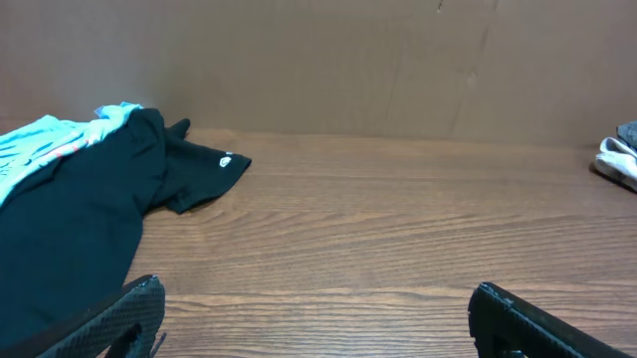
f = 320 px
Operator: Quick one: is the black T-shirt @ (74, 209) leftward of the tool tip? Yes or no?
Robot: Yes
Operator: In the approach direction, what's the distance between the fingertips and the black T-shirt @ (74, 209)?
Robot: About 7.7 in
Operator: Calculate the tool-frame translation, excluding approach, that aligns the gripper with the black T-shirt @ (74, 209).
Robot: Left 9.4 in, then down 3.6 in
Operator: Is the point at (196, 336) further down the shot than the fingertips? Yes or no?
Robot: Yes
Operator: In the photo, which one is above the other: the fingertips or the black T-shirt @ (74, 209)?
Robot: The black T-shirt @ (74, 209)
